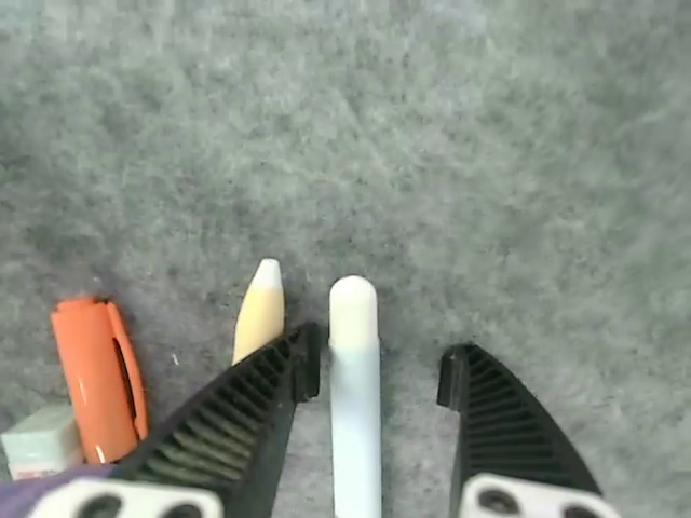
The white pen at (354, 420) and the pencil at (259, 312) sit about 38 mm from each other.
The image puts the pencil at (259, 312) at a depth of 121 mm.
Between point (159, 138) and point (676, 251), the distance is 130 mm.
Of point (531, 457) and the white pen at (354, 420), the one nearer the lens is point (531, 457).
The camera sees point (676, 251) at a depth of 121 mm.
